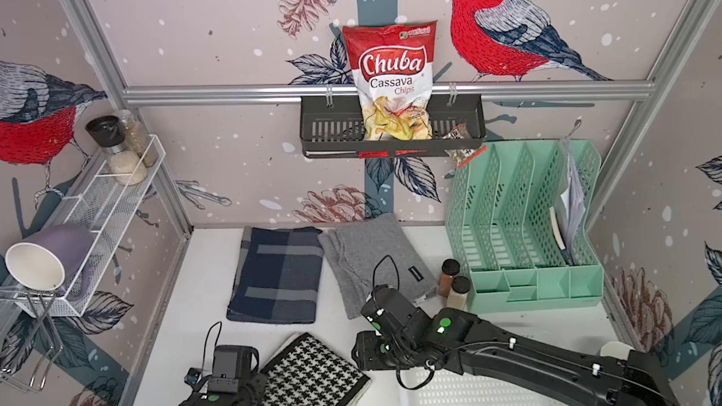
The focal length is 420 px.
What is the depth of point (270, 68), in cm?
94.2
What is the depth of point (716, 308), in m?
0.807
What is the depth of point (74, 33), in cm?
82.2
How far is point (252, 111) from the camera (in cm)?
102.5
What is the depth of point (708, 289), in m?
0.821
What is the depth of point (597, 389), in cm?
45.5
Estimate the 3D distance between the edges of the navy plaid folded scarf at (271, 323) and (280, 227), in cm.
30.6
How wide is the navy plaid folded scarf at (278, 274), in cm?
22.8
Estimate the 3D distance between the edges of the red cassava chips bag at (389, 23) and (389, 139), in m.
0.218
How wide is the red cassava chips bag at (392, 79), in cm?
16.2
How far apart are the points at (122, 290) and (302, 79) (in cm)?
65.1
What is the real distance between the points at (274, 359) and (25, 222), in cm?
52.2
